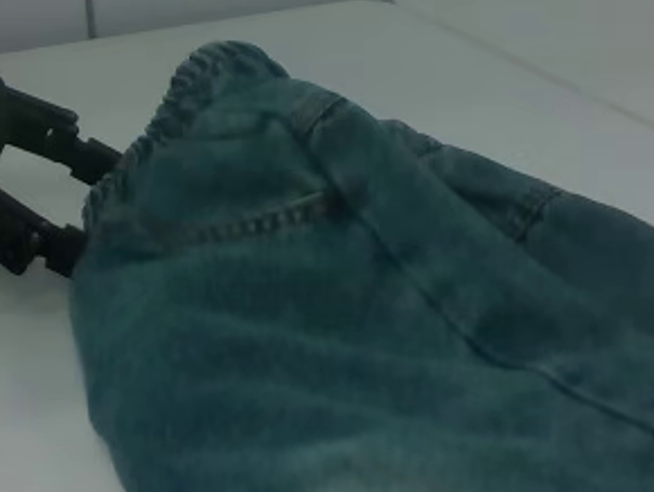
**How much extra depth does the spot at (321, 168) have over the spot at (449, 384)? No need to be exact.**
About 7 centimeters

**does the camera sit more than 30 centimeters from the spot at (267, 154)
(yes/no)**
Yes

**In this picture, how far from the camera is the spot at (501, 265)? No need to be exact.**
About 48 centimeters

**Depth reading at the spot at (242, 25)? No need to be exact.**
About 87 centimeters

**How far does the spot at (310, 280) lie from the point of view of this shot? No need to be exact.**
About 49 centimeters

